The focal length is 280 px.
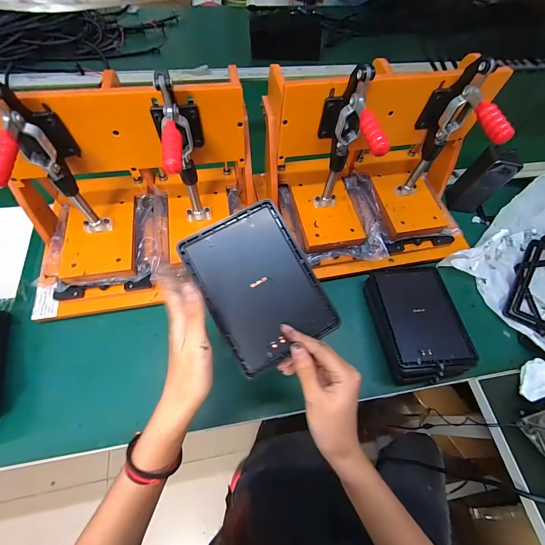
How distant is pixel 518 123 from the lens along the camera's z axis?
106.5cm

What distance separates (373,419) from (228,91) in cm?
112.6

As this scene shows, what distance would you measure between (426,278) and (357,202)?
7.31 inches

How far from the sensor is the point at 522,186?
595 mm

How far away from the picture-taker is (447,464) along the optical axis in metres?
0.98

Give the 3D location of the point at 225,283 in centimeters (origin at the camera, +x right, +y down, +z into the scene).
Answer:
(-5.1, 1.2, 30.3)

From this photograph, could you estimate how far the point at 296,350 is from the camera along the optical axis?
0.924ft

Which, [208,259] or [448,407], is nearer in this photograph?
[208,259]

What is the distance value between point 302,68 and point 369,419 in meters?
1.20

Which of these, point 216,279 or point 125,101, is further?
point 125,101

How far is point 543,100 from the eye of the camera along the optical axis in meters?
0.99

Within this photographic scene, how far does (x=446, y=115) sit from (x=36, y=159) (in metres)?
0.54

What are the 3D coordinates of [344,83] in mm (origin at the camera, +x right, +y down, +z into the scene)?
(90, -238, 352)

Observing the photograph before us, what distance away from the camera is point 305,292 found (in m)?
0.30

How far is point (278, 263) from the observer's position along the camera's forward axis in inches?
12.18

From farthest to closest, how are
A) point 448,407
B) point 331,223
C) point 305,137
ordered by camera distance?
point 448,407 → point 331,223 → point 305,137

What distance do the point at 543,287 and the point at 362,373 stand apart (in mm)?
363

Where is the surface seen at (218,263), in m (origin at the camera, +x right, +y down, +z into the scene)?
(-0.059, -0.009, 0.305)

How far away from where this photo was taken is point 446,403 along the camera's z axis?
918 mm

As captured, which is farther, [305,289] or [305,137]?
[305,137]

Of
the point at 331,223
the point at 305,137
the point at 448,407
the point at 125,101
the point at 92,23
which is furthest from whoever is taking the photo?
the point at 448,407

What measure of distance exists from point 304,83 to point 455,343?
418 mm

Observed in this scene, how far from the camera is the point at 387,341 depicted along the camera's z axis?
425 mm
